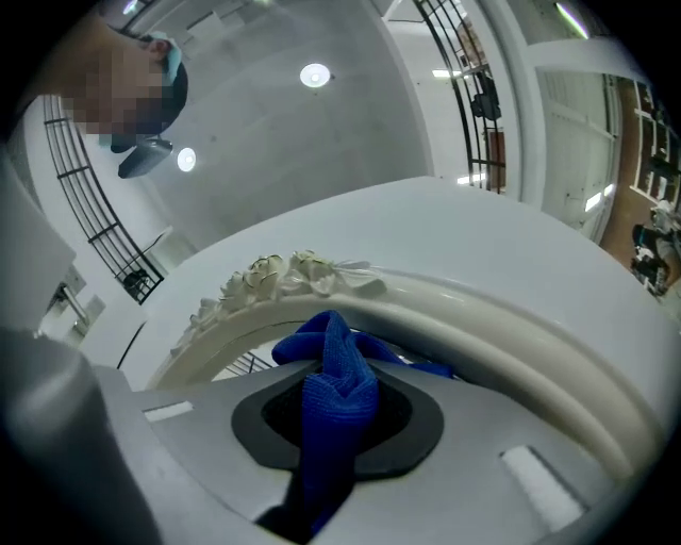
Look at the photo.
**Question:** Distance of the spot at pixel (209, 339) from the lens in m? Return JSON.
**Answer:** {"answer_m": 0.169}

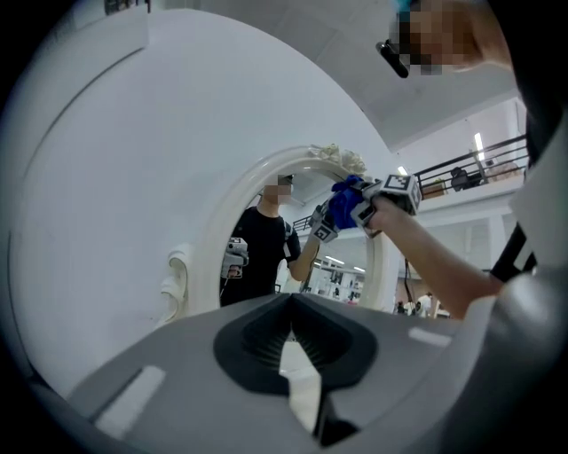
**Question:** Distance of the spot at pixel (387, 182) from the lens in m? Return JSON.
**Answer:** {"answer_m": 0.247}

